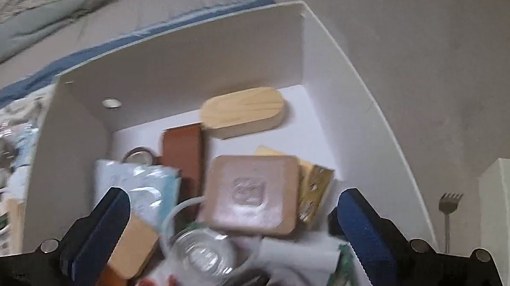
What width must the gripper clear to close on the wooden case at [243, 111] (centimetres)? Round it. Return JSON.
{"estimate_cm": 5}
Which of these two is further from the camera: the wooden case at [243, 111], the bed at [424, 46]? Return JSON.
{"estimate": "bed"}
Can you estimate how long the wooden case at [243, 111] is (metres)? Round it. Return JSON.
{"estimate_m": 0.09}
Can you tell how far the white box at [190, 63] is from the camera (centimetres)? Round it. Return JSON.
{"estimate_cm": 25}
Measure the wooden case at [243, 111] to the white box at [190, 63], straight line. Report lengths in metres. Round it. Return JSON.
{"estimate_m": 0.07}
